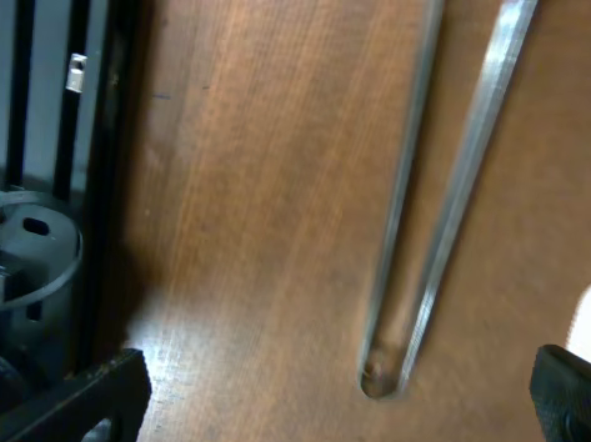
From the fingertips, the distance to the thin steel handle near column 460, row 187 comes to 10.8 cm.
